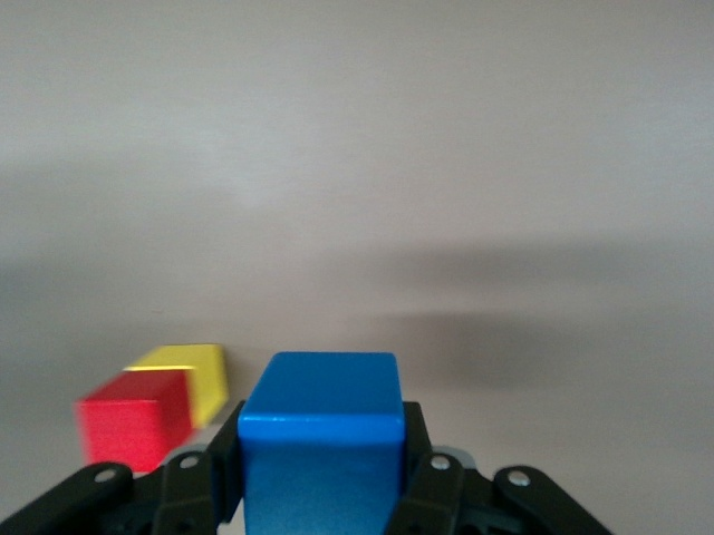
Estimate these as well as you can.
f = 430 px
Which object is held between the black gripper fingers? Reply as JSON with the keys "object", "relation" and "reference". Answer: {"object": "blue block", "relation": "between", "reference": "black gripper fingers"}
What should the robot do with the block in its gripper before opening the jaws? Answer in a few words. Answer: Lower it onto a stable surface.
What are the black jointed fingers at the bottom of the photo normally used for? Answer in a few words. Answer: Gripping and holding objects.
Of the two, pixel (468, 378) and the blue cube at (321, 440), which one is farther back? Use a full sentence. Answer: Checking pixel (468, 378) against the blue cube at (321, 440), the farther from the camera turns out to be pixel (468, 378).
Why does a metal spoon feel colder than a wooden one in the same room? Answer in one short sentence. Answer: Metal conducts heat away from your hand faster than wood does.
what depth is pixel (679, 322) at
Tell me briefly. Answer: The depth at pixel (679, 322) is 316 mm.
